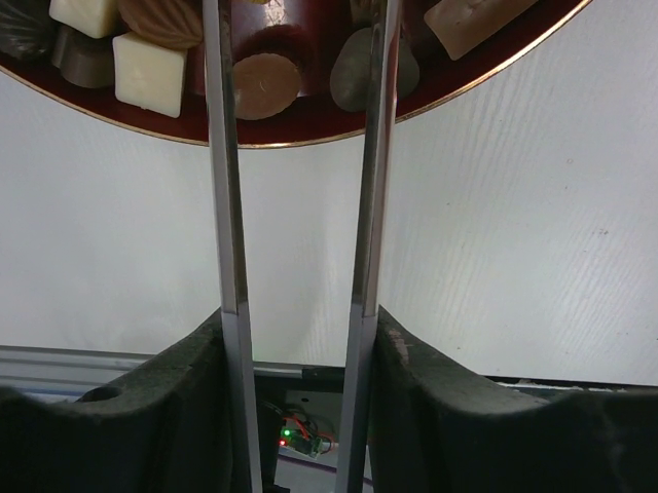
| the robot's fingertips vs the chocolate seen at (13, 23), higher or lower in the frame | Lower. |
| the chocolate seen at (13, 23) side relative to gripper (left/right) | Left. |
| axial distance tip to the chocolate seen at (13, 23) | 3.3 inches. |
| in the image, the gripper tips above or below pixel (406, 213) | Below. |
